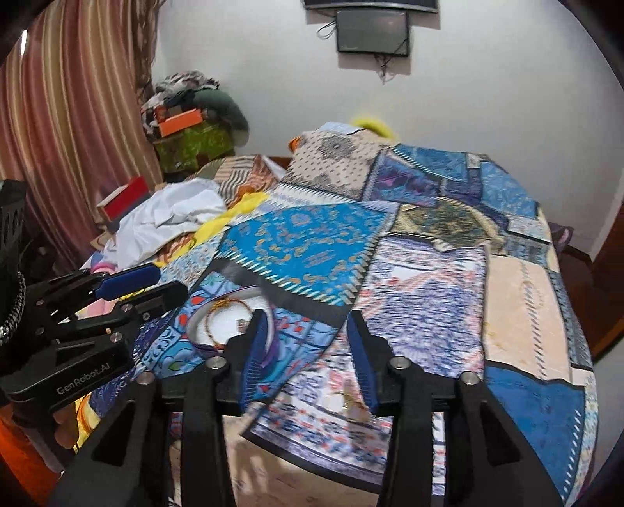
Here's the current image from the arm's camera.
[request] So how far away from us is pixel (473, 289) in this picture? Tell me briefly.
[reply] About 8.9 in.
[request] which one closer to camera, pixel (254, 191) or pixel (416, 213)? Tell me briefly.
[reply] pixel (416, 213)
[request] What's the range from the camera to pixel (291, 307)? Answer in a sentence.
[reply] The camera is 11.3 in from pixel (291, 307).
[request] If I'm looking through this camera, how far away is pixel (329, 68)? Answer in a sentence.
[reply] I'd say 43.3 in.
